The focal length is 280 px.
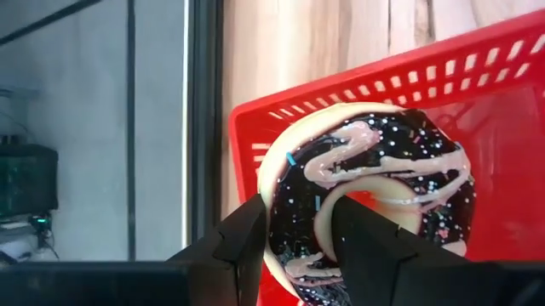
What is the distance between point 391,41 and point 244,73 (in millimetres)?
106

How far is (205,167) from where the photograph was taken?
0.721 feet

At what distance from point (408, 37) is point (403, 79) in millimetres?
54

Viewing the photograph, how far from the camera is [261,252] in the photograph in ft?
0.29

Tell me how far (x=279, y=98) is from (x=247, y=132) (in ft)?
0.09

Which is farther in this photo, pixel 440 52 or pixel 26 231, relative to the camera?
pixel 26 231

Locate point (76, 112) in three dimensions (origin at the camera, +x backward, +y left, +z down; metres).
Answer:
(-2.010, 1.458, -0.317)

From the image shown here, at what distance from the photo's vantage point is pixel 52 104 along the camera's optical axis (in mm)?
2191

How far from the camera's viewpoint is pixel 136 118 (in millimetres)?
1644

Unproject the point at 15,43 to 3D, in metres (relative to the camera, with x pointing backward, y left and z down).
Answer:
(-2.532, 2.393, -1.038)

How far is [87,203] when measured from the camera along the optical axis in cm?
193.8

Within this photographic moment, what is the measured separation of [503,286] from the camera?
3.6cm

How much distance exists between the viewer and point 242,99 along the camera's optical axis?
8.53 inches

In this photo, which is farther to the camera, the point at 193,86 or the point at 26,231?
the point at 26,231

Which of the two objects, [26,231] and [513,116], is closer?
[513,116]

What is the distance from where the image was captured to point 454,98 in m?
0.14

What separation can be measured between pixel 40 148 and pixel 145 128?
1284 mm
